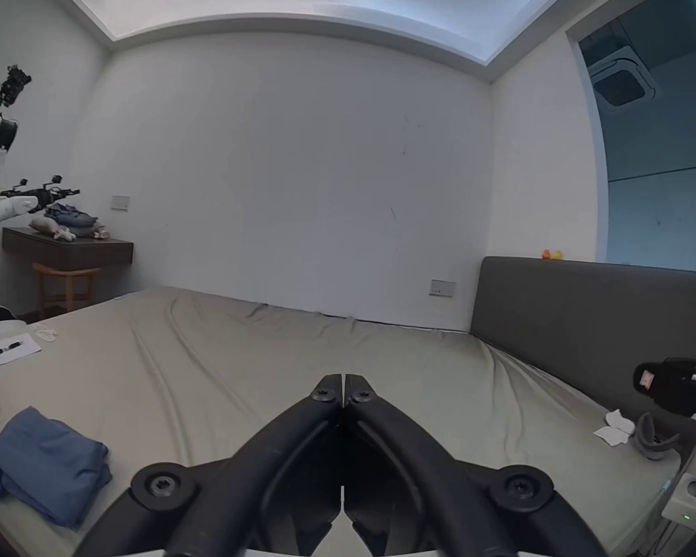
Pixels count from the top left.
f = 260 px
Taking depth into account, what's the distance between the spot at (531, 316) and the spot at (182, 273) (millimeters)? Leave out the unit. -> 1935
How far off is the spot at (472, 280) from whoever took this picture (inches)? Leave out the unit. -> 63.2
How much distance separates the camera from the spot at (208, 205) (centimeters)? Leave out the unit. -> 135.9
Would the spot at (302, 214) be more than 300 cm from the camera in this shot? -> no
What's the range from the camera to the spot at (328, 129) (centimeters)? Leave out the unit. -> 138.5
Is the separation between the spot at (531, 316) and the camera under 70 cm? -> no
